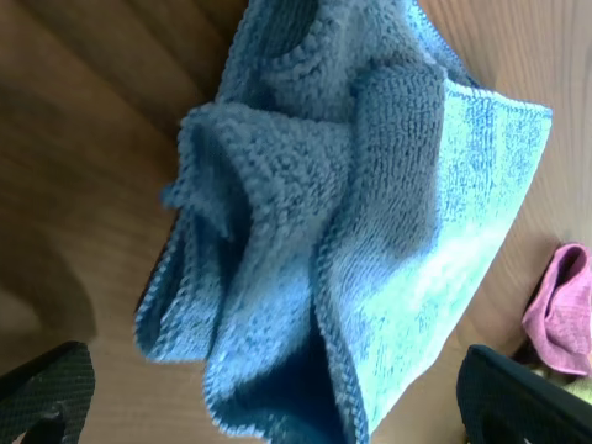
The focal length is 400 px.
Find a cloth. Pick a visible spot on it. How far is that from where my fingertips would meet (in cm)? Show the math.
Where the fingertips would meet: at (267, 364), depth ~ 9.5 cm
Cloth: at (347, 191), depth ~ 9.7 cm
Ahead = object depth - fingertip depth = 9.7 - 9.5 = 0.2 cm
Right of the fingertips ~ 1.9 cm
Down from the fingertips ~ -4.1 cm
Straight-line distance = sqrt(ahead**2 + right**2 + down**2) = sqrt(0.2**2 + 1.9**2 + (-4.1)**2) = 4.5 cm
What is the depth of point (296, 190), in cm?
8.6
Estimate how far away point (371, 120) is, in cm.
9.9
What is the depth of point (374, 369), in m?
0.13
